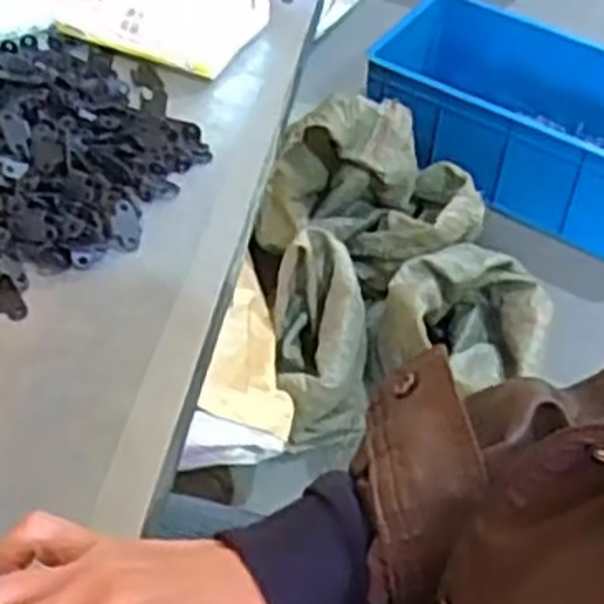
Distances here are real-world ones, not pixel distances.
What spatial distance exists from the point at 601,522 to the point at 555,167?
56.65 inches

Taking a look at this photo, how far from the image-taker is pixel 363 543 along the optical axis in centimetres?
37.3

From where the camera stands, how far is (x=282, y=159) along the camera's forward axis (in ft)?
4.888

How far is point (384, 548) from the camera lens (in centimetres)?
36.7

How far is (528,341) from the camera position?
1407mm

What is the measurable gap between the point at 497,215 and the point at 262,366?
0.551m

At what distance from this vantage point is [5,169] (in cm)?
55.1

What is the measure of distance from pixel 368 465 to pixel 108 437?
130 millimetres

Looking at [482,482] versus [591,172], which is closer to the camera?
[482,482]

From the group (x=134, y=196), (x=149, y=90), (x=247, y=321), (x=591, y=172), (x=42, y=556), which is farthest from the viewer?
(x=591, y=172)

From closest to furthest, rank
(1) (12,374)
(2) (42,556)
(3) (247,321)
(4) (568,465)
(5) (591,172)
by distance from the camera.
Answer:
1. (4) (568,465)
2. (2) (42,556)
3. (1) (12,374)
4. (3) (247,321)
5. (5) (591,172)

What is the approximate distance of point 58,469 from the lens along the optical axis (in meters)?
0.445

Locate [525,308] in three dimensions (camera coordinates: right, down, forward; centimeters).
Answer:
(32.2, 0.8, 143.4)

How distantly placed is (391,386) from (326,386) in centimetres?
92.1

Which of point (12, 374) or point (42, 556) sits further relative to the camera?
point (12, 374)

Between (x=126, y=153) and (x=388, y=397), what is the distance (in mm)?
241

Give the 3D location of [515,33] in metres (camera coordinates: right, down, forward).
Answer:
(0.409, -0.514, 1.857)

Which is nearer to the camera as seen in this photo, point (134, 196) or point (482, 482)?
point (482, 482)

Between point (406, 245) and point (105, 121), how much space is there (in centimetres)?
95.8

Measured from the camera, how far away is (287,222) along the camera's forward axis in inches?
59.59

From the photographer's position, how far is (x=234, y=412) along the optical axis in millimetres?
1293

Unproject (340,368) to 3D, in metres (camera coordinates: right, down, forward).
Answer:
(0.051, 0.087, 1.347)

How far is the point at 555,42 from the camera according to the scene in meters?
1.846
